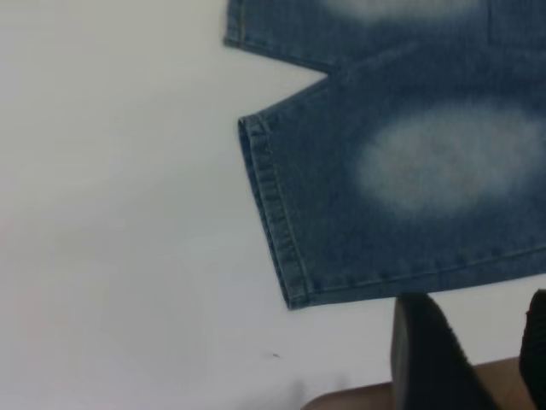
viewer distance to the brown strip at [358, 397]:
39.2 centimetres
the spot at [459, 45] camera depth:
46.6 centimetres
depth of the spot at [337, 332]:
40.8 centimetres
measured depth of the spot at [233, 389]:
39.9 centimetres
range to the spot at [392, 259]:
42.3 centimetres
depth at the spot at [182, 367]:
40.8 centimetres
